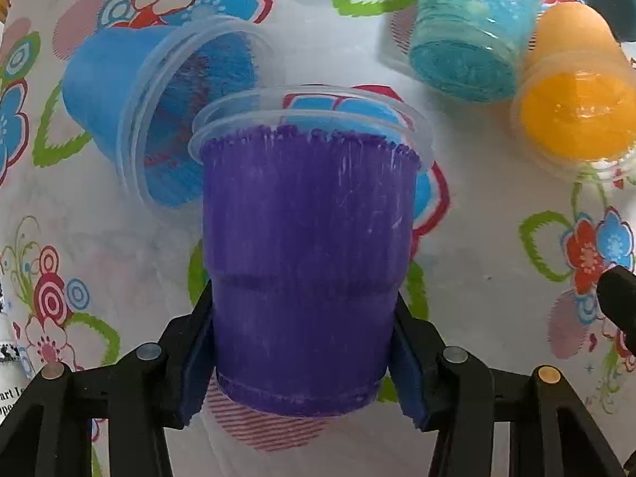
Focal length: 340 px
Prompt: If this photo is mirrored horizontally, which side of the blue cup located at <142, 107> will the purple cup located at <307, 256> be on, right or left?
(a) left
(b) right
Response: (a) left

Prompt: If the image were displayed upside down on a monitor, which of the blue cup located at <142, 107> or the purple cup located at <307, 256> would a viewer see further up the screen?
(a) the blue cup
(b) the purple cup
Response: (b) the purple cup

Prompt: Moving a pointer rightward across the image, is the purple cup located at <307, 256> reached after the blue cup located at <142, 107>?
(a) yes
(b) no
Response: (a) yes

